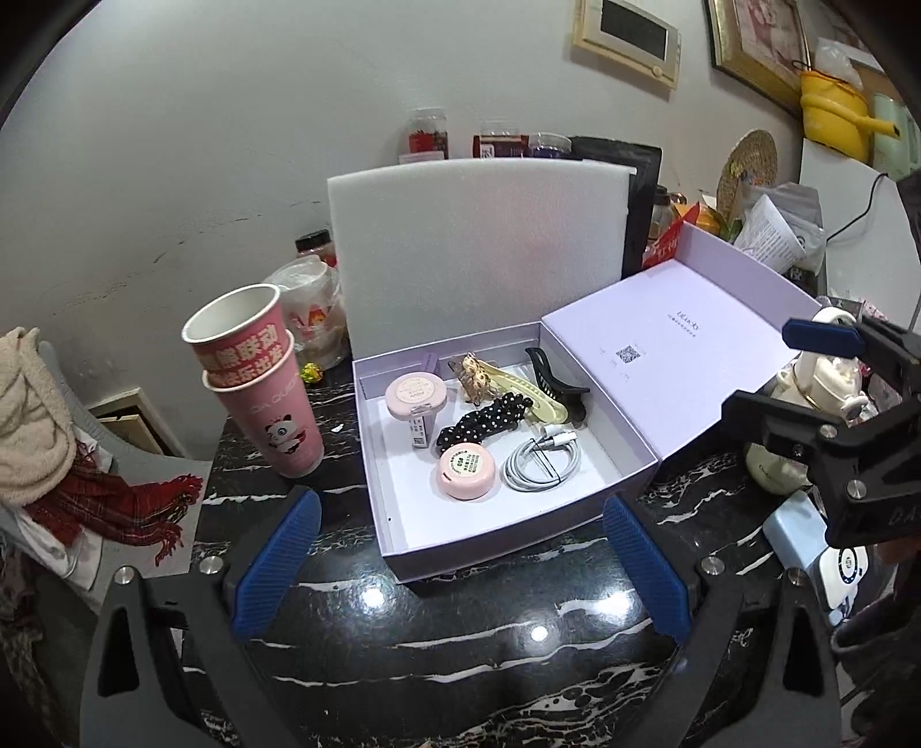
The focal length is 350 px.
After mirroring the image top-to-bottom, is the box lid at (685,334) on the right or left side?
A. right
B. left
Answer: A
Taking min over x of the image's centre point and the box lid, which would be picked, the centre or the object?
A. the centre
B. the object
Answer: A
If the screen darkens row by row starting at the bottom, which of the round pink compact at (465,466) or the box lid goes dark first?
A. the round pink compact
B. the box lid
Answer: A
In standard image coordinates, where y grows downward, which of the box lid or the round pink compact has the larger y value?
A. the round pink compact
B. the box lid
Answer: A
